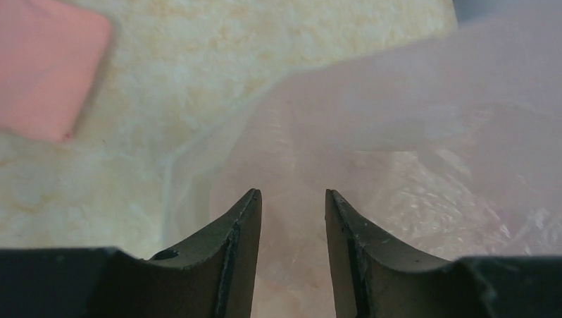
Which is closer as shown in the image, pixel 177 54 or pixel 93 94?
pixel 93 94

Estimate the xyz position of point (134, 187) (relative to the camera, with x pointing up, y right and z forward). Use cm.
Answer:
(-3.7, -18.9, 39.8)

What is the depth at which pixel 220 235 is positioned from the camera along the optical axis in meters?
0.09

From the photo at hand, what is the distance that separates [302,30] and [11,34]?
0.39 m

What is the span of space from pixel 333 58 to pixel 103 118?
1.242ft

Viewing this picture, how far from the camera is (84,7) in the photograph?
39.8cm

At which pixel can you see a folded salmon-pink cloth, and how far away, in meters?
(38, 67), 0.347 meters

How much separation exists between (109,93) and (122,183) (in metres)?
0.12

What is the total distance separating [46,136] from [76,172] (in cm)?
5.2

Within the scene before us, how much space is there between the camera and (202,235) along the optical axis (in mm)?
93

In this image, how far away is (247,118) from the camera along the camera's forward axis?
46.9 cm

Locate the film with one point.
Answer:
[425, 135]

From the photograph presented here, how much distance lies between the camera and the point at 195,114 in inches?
17.27

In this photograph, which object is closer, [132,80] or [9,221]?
[9,221]

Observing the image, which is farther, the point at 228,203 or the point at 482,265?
the point at 228,203

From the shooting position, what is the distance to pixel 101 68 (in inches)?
15.66

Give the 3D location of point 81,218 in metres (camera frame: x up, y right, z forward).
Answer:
(-0.072, -0.240, 0.373)

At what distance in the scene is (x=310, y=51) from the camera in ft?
1.73

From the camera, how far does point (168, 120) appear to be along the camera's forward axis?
0.42m
